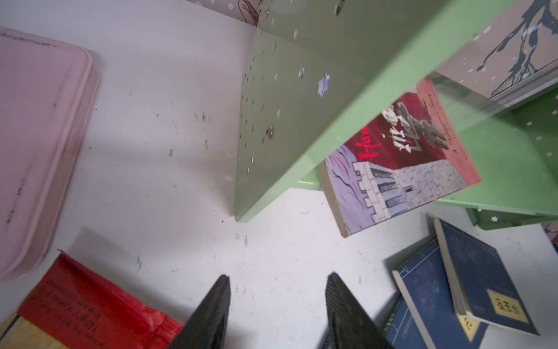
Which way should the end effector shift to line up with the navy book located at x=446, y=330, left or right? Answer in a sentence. The lateral correction needed for the navy book located at x=446, y=330 is to the right.
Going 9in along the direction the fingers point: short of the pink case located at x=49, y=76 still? no
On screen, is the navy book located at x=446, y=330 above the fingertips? No.
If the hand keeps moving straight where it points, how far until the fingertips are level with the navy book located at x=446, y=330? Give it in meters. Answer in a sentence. Looking down the gripper's axis, the fingertips are behind the navy book located at x=446, y=330 by 0.076m.
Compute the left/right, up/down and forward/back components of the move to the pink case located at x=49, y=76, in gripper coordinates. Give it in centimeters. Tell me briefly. It's 20.5cm to the left, 7.9cm up and 13.0cm forward.
